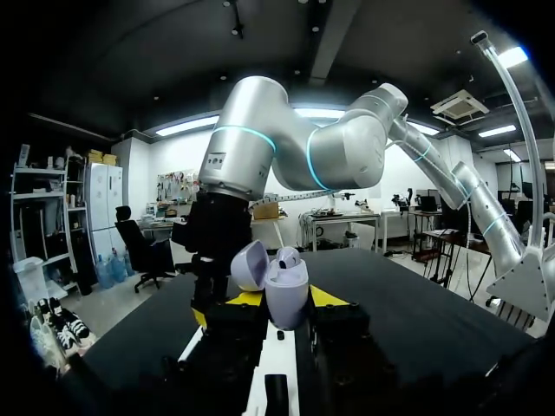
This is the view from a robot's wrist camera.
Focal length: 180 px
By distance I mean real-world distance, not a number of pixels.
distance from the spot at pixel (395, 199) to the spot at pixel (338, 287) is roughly two thousand nine hundred eighteen millimetres
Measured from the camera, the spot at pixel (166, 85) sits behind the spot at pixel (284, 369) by one thousand eight hundred eighty-three millimetres.
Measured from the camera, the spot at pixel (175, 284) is four hundred seventeen millimetres away.
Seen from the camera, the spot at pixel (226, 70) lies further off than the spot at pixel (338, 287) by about one thousand seven hundred sixty-four millimetres.
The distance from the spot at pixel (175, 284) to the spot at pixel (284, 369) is four hundred three millimetres.
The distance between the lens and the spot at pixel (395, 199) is two thousand seven hundred forty millimetres.
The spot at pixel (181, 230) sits two hundred nineteen millimetres from the camera.
